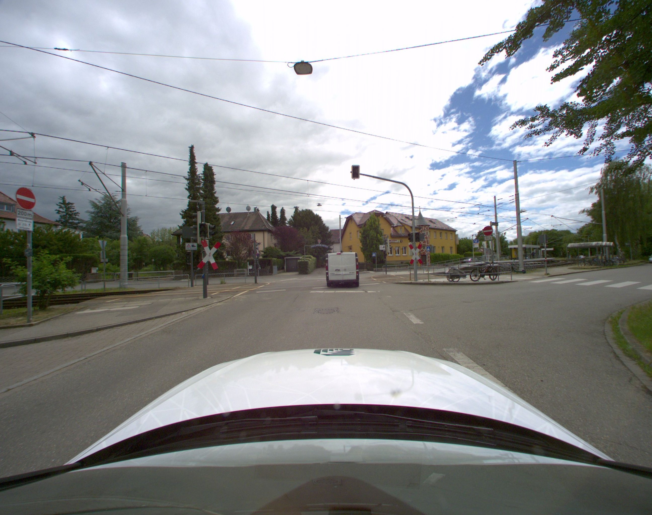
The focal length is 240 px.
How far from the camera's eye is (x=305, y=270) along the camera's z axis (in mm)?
34356

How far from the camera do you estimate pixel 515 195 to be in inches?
829

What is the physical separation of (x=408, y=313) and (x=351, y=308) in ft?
5.60

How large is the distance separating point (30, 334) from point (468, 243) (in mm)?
73223

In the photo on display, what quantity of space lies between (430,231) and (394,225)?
25.3ft

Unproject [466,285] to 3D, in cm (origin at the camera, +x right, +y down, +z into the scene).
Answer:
(726, 157, 1304)

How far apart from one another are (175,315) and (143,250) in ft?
126

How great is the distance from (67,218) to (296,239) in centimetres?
3732

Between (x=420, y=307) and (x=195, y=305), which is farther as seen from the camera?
(x=195, y=305)

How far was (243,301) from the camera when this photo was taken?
9.62 meters

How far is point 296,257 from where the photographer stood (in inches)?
1547

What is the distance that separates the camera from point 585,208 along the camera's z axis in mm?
38342

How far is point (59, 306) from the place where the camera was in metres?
8.96

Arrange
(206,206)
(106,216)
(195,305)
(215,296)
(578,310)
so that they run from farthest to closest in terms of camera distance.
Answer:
(106,216), (206,206), (215,296), (195,305), (578,310)

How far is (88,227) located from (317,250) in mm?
39640

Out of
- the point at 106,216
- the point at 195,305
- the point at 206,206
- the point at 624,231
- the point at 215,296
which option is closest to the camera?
the point at 195,305

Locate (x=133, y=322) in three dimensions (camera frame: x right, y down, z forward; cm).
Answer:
(-542, 181, 671)

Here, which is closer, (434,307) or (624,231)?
(434,307)

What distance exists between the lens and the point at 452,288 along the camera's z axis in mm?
11893

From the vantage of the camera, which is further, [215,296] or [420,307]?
[215,296]

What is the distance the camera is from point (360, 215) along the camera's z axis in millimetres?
46319

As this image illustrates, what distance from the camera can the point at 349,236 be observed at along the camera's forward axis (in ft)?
155

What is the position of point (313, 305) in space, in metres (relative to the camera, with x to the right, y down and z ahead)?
(-0.57, 1.65, 8.18)
